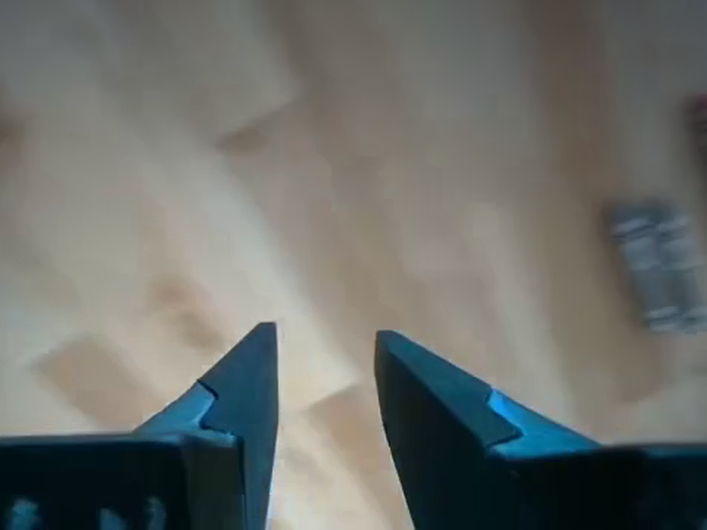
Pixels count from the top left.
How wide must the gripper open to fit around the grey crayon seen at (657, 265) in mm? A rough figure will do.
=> Just about 38 millimeters.
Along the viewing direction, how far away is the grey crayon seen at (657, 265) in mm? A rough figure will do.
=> Around 248 millimeters.
